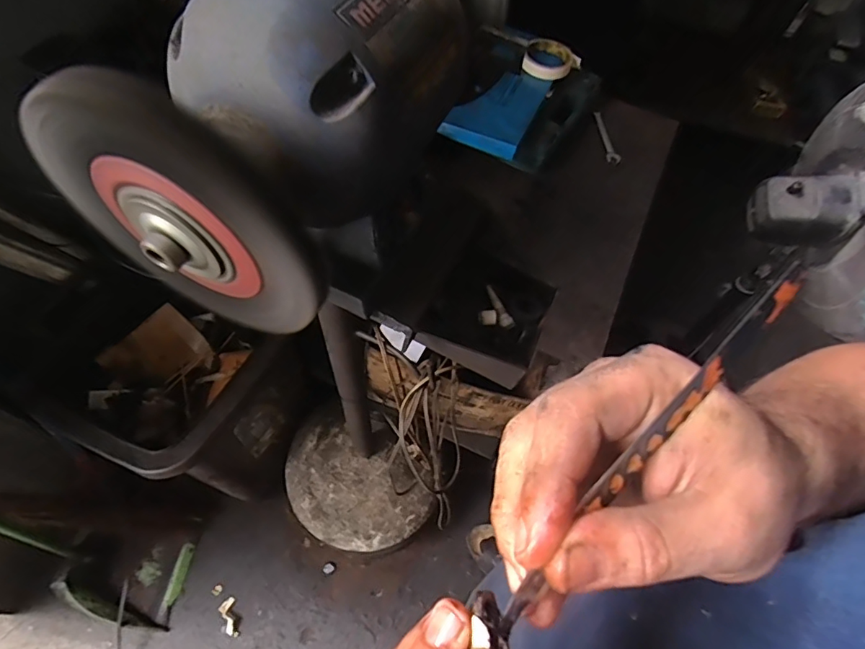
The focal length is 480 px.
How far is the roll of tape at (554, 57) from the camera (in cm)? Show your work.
Opposite edges: (522, 60), (580, 59)
Physical size ≈ 10.4 cm
Size in the image = sqrt((580 - 522)^2 + (60 - 59)^2) = 58 px
Depth = focal length * physical size / size in the image = 480 * 10.4 / 58 = 86.1 cm
